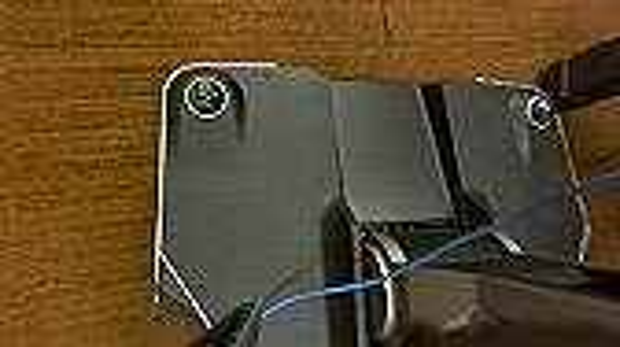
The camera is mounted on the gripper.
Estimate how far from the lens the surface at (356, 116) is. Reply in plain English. Relative to the camera, the surface at (356, 116) sits at a depth of 20.1 inches.
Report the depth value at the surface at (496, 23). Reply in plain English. From where the picture was taken, the surface at (496, 23) is about 32.2 inches away.
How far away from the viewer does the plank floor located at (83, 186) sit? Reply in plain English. From the look of it, the plank floor located at (83, 186) is 24.9 inches from the camera.
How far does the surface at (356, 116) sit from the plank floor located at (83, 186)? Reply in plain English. The plank floor located at (83, 186) and the surface at (356, 116) sit about 20.7 inches from each other.
